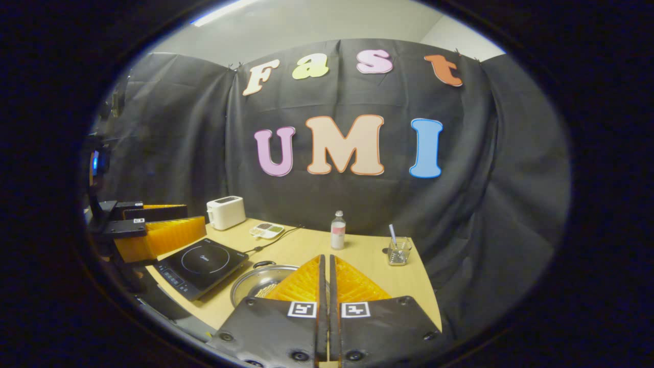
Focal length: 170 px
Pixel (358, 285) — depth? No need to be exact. 9 centimeters
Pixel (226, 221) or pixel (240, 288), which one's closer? pixel (240, 288)
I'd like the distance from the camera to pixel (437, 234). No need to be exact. 72 centimeters
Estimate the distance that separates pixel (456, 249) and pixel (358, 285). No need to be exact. 103 centimeters
